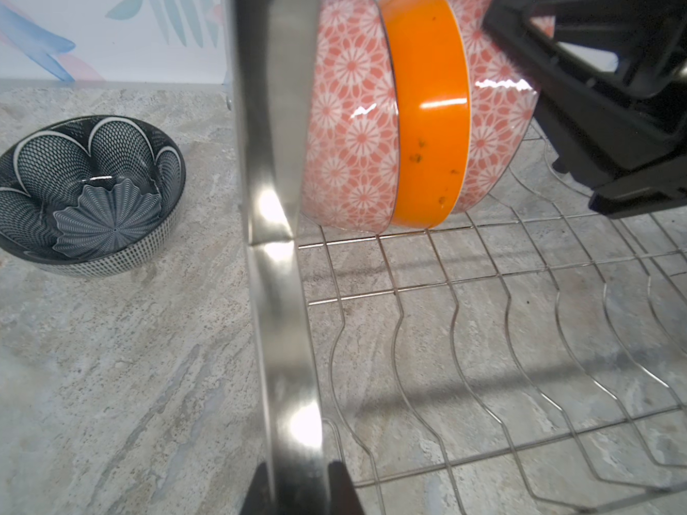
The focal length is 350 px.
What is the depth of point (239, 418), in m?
0.21
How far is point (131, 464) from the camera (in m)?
0.19
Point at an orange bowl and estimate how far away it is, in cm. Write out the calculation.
Location: (417, 16)
Endpoints: (397, 104), (469, 100)
Span in the image = sqrt((469 - 397)^2 + (104 - 100)^2) = 72 px
Physical span ≈ 3.0 cm
Distance from the camera = focal length * physical span / span in the image = 350 * 3.0 / 72 = 14.6 cm
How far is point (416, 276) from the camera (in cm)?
26.8
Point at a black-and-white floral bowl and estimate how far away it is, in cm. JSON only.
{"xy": [80, 194], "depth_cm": 25.1}
